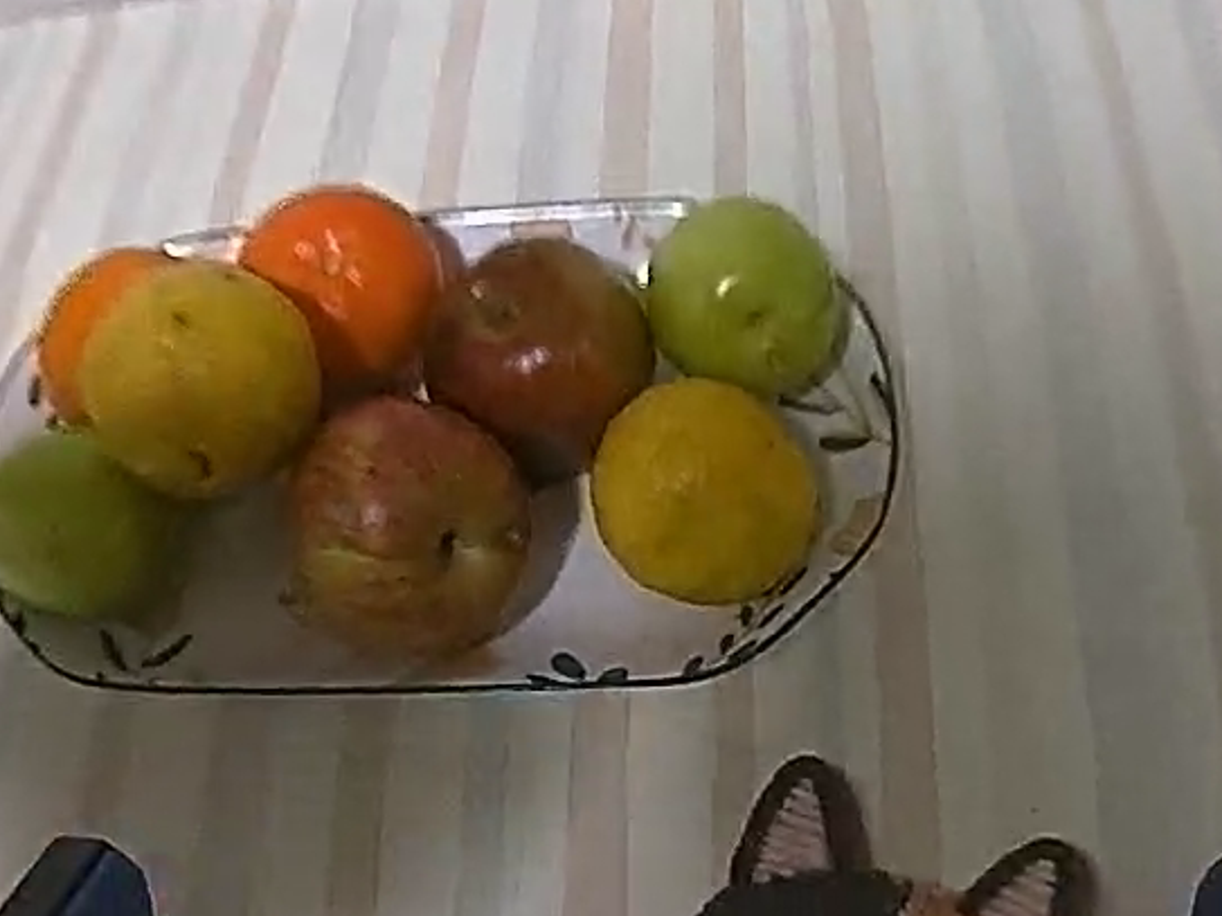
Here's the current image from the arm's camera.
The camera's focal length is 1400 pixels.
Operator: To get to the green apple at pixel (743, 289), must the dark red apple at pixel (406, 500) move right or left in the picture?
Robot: Right.
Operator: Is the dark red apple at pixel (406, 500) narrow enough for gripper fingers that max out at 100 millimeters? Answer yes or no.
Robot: Yes.
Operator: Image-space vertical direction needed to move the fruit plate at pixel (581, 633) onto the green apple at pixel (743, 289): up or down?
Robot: Up.
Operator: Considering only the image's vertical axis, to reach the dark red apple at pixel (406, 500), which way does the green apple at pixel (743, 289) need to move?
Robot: Down.
